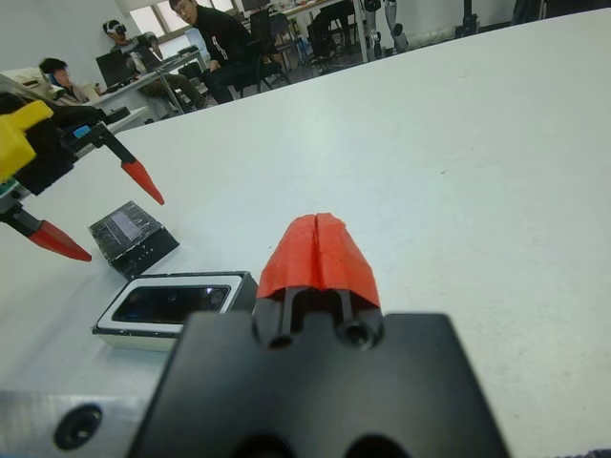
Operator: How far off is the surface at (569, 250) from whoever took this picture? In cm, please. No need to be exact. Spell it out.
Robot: fourteen centimetres
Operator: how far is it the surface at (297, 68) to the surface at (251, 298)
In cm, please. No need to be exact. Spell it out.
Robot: three hundred thirty-one centimetres
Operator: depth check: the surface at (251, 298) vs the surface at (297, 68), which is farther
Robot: the surface at (297, 68)
